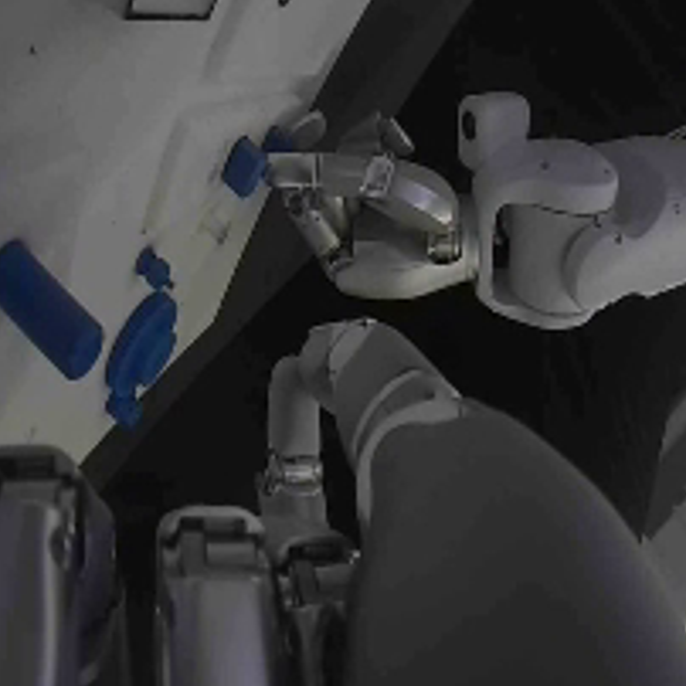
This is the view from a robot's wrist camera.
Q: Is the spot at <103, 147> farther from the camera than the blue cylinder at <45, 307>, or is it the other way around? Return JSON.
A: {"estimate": "spot at <103, 147>"}
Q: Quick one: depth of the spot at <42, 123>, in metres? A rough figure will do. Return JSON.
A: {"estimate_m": 0.12}
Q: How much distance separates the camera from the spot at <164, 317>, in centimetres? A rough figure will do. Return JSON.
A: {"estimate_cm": 28}
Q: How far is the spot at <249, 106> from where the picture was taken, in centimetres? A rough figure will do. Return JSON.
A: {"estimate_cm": 24}
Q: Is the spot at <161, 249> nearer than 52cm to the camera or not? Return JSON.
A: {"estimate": true}
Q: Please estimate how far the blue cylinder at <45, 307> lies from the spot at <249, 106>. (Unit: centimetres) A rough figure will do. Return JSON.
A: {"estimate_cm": 15}
